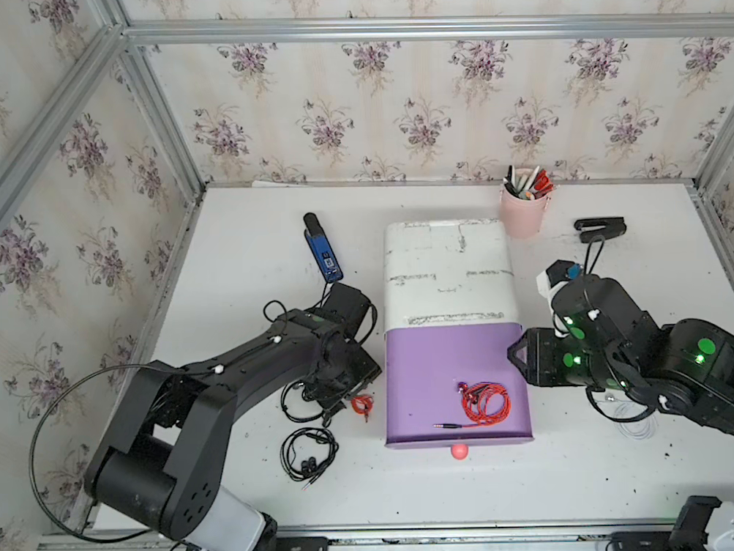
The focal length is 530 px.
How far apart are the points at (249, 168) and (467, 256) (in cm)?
65.7
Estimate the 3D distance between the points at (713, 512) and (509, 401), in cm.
27.7
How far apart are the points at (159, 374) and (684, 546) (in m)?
0.640
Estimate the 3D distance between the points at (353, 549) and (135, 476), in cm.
43.0
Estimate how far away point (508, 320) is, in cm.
75.2
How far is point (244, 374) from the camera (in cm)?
51.7
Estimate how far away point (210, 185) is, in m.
1.255
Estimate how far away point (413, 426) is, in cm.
75.3
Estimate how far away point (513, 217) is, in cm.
110.0
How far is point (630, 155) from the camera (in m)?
1.234
